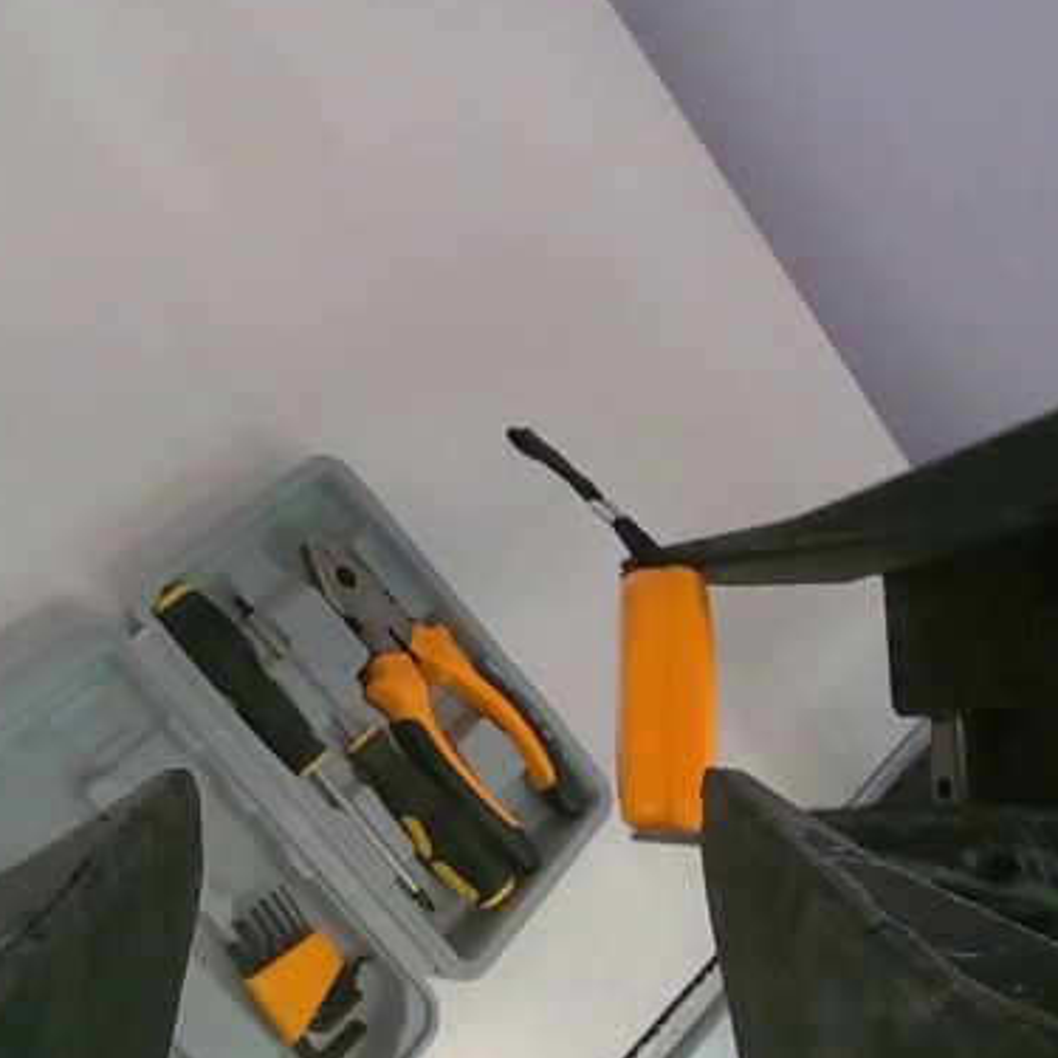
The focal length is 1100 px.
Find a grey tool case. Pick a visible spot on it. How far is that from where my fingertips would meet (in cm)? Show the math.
Where the fingertips would meet: at (448, 802), depth ≈ 14.9 cm
Grey tool case: at (52, 720), depth ≈ 38.5 cm
Forward = object depth - fingertip depth = 38.5 - 14.9 = 23.6 cm
Right of the fingertips ≈ -14.3 cm
Down from the fingertips ≈ 0.1 cm
Distance = √(forward² + right² + down²) = √(23.6² + (-14.3)² + 0.1²) = 27.6 cm
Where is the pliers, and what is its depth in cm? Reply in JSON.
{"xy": [416, 655], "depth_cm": 45.9}
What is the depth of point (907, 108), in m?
0.697
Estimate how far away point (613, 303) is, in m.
0.636
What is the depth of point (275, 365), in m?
0.496
